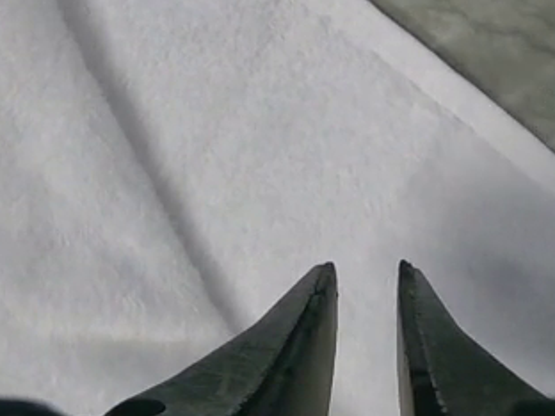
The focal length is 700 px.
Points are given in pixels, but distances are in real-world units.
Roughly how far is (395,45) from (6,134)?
118mm

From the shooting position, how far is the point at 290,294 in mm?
127

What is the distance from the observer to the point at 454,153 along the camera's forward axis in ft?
0.561

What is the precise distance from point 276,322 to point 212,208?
93mm

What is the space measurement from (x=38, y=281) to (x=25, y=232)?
1.6 cm

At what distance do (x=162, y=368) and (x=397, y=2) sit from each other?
0.428 ft

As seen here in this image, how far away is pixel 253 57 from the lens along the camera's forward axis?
182 mm

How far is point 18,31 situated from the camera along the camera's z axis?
8.03 inches

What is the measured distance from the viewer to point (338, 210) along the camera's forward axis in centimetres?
18.6

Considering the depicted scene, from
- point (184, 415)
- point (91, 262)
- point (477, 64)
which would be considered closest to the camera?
point (184, 415)

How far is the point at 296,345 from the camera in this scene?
3.95 inches

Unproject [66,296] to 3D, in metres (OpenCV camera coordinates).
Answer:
(-0.063, 0.027, 0.226)

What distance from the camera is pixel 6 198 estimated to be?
8.78 inches

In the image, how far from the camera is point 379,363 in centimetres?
19.6

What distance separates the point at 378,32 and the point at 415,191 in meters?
0.041

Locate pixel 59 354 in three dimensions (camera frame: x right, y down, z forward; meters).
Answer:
(-0.068, 0.046, 0.235)

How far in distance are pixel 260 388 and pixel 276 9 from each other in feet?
0.379

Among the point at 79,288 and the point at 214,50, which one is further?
the point at 79,288

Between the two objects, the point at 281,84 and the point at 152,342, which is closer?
the point at 281,84

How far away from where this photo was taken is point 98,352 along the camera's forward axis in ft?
0.751

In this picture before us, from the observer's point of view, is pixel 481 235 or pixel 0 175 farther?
pixel 0 175

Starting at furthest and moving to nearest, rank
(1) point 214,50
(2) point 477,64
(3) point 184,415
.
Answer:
(1) point 214,50
(2) point 477,64
(3) point 184,415

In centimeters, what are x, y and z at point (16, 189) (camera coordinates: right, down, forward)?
(-7.6, -0.6, 22.0)
